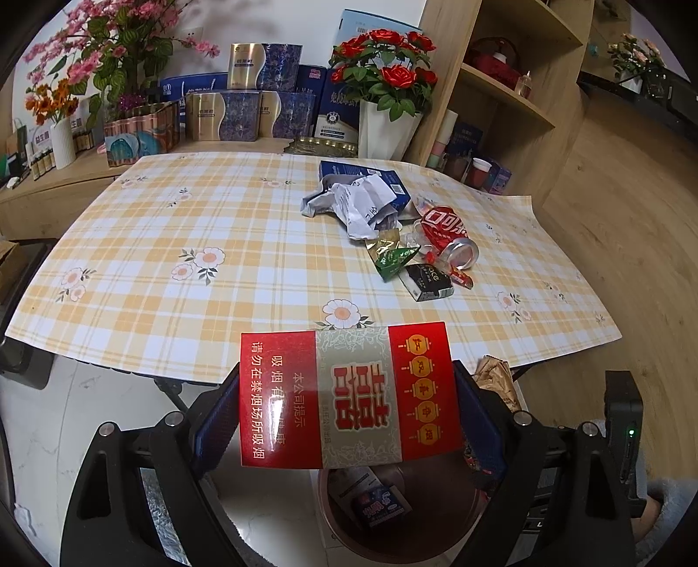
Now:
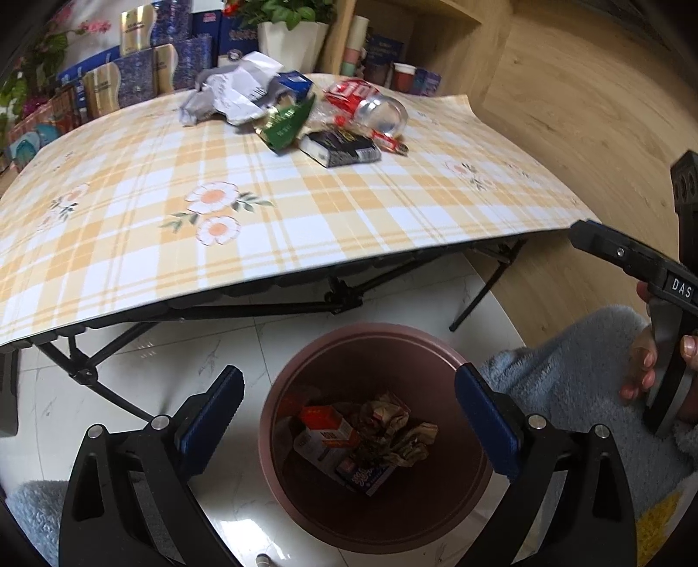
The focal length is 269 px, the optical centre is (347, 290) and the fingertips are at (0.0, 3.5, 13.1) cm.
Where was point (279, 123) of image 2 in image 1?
[391, 262]
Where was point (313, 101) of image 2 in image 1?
[412, 231]
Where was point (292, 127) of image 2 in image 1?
[399, 265]
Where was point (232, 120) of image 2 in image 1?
[351, 235]
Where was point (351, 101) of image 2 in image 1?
[438, 229]
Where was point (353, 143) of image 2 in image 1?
[437, 283]
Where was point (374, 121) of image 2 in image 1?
[454, 260]
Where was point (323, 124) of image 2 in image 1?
[418, 257]
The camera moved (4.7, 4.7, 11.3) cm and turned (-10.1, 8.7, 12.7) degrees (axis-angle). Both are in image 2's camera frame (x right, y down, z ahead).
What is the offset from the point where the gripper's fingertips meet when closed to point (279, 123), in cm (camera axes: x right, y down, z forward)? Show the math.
Same point in image 1: (391, 262)
Lens distortion: too large to triangulate
Depth by eye ≈ 18.0 cm
Right of the camera ≈ -5.4 cm
Down from the camera ≈ -13.3 cm
From the fingertips = (right, down, depth) − fingertips = (-5.4, -13.3, 18.0) − (0.0, 3.5, 13.1) = (-5.4, -16.8, 4.9) cm
Is that point where the fingertips would close? no
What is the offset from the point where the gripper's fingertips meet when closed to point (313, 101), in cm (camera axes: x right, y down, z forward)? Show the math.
Same point in image 1: (412, 231)
Lens distortion: too large to triangulate
Depth by eye ≈ 19.0 cm
Right of the camera ≈ -3.0 cm
Down from the camera ≈ -16.3 cm
From the fingertips = (right, down, depth) − fingertips = (-3.0, -16.3, 19.0) − (0.0, 3.5, 13.1) = (-3.0, -19.8, 5.9) cm
Is that point where the fingertips would close? no
